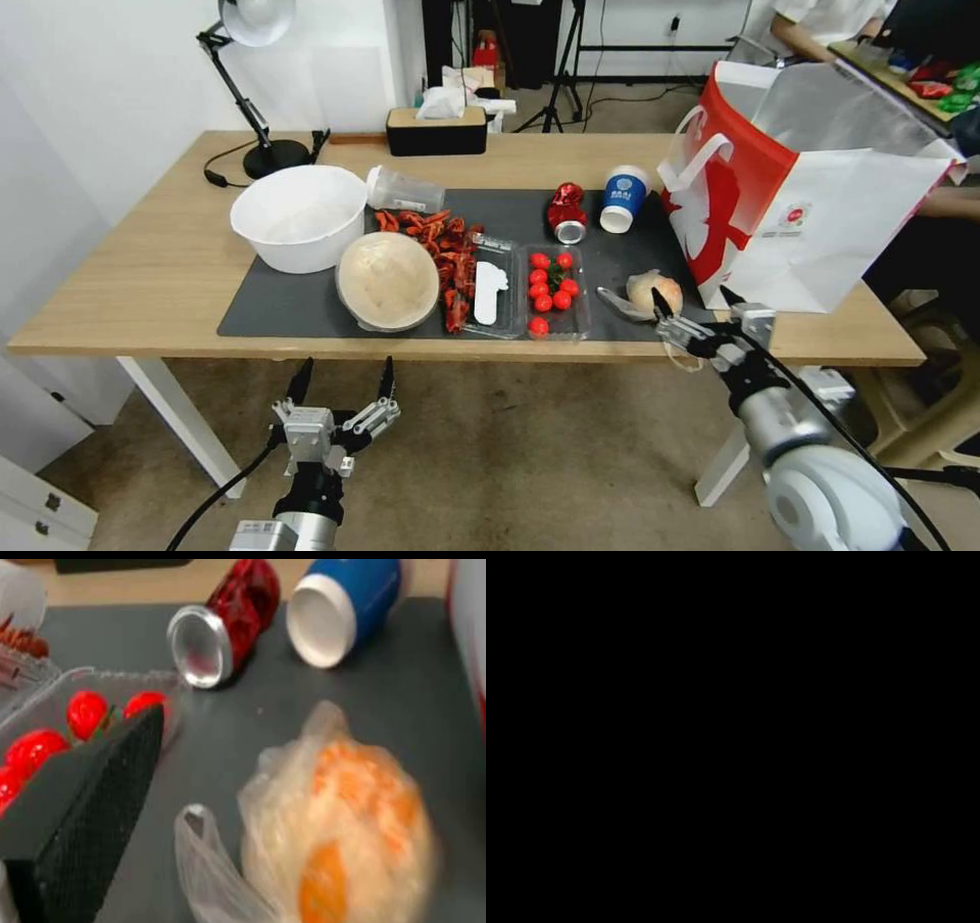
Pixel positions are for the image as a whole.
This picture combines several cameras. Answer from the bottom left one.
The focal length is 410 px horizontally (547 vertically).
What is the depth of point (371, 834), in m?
0.14
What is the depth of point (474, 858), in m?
0.19
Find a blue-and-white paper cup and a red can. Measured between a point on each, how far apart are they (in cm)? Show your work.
Blue-and-white paper cup: at (349, 589), depth ≈ 32.9 cm
Red can: at (228, 618), depth ≈ 32.0 cm
Gap across the image ≈ 9.9 cm
Depth gap = 32.9 − 32.0 = 0.9 cm
Total distance = √(gap across the image² + depth gap²) = √(9.9² + 0.9²) = 9.9 cm
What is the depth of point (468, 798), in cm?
22.2
